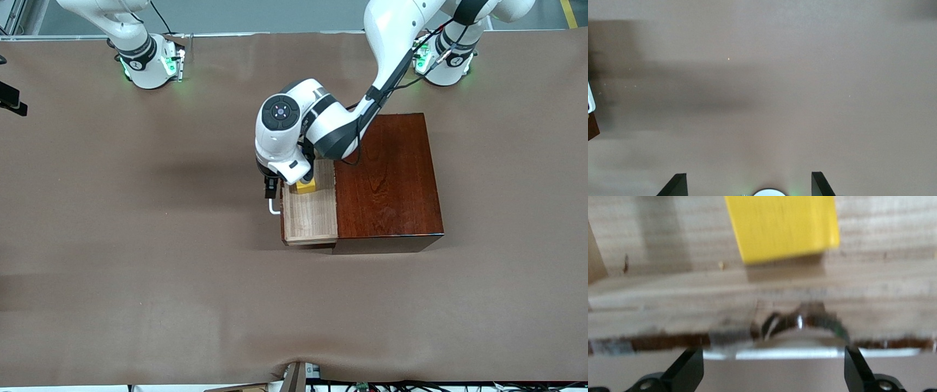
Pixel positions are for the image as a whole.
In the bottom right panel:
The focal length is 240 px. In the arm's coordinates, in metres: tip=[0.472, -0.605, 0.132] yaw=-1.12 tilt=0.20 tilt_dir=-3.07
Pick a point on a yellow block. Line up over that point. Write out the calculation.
Yellow block: pixel (778, 208)
Where the gripper would land: (783, 314)
Error right in the image ≈ 0.005 m, after correcting for the viewing angle (in raw pixels, the point is left of the landing spot)
Error up in the image ≈ 0.098 m
Image right, in the arm's axes = (cos(yaw), sin(yaw)) = (cos(-1.12), sin(-1.12)) = (0.436, -0.900)
Image up, in the arm's axes = (-sin(yaw), cos(yaw)) = (0.900, 0.436)
Move = error right * image right + error up * image up = 0.005 * (0.436, -0.900) + 0.098 * (0.900, 0.436) = (0.090, 0.038) m
New position = tip + move = (0.472, -0.605) + (0.090, 0.038) = (0.562, -0.567) m
Distance to move = sqrt(0.090^2 + 0.038^2) = 0.098 m
Lined up before moving (within 0.02 m)? 0.098 >= 0.02, so no
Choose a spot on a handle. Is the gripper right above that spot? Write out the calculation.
Handle: pixel (800, 351)
Where the gripper would land: (783, 314)
Error right in the image ≈ 0.019 m
Error up in the image ≈ 0.028 m, after correcting for the viewing angle (in raw pixels, the point is below the landing spot)
Image right, in the arm's axes = (cos(yaw), sin(yaw)) = (cos(-1.12), sin(-1.12)) = (0.436, -0.900)
Image up, in the arm's axes = (-sin(yaw), cos(yaw)) = (0.900, 0.436)
Move = error right * image right + error up * image up = 0.019 * (0.436, -0.900) + 0.028 * (0.900, 0.436) = (0.033, -0.005) m
New position = tip + move = (0.472, -0.605) + (0.033, -0.005) = (0.505, -0.610) m
Distance to move = sqrt(0.033^2 + (-0.005)^2) = 0.033 m
Lined up (within 0.02 m)? 0.033 >= 0.02, so no
